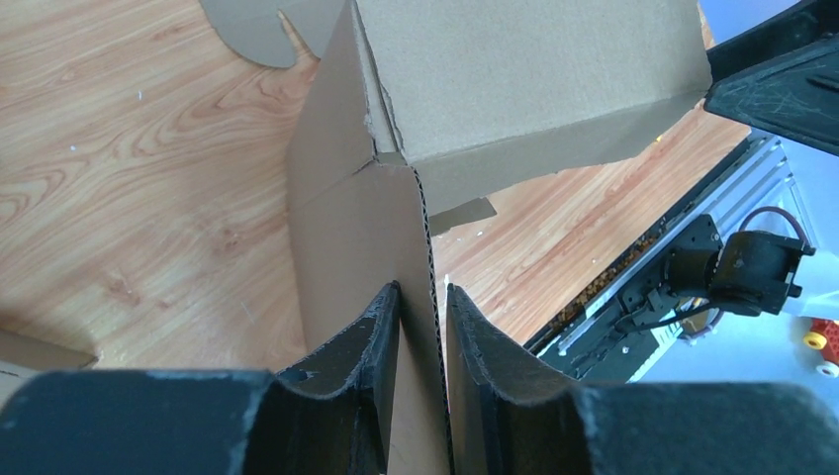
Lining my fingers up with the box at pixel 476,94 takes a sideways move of 2.0 cm to the right.
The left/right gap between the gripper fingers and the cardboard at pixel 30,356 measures 27.1 cm to the left.
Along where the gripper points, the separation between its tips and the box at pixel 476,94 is 6.5 cm.
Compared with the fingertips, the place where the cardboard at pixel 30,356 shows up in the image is lower.
